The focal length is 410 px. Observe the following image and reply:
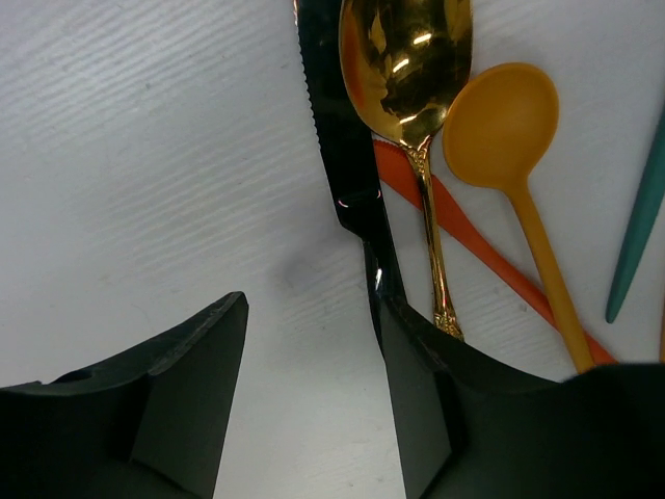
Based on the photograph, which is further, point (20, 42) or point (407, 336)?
point (20, 42)

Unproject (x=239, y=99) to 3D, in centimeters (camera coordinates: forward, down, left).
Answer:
(14.4, -5.6, 3.2)

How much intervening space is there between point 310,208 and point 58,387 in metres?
0.11

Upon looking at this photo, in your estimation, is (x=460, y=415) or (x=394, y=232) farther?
(x=394, y=232)

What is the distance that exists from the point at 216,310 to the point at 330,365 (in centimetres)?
8.6

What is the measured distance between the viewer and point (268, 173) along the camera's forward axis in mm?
155

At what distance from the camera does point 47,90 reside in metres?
0.14

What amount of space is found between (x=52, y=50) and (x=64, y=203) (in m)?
0.06

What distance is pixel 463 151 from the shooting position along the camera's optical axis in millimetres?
142

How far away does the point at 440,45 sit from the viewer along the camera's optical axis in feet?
0.39

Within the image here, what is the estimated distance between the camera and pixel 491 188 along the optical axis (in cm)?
15.7

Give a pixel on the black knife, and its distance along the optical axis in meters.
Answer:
(333, 125), 0.145 meters

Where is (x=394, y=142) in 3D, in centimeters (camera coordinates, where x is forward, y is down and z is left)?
(14.6, -4.1, -2.4)

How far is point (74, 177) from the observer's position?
0.15 meters

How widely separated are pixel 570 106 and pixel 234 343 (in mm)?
145

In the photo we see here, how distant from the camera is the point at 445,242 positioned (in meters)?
0.17

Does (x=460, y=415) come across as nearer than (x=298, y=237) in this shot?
Yes

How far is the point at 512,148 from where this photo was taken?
0.14 m

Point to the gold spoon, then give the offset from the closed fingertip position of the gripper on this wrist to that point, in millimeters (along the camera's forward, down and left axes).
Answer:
(405,62), offset (-28, -75, -29)
